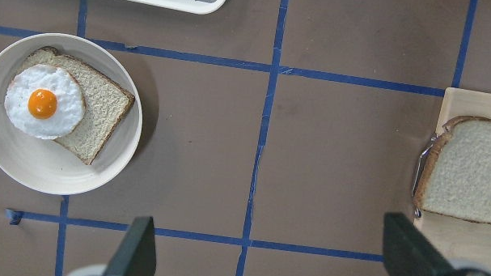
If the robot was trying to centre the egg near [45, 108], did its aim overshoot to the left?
no
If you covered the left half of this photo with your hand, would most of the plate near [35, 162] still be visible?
no
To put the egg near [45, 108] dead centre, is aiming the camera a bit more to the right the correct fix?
no
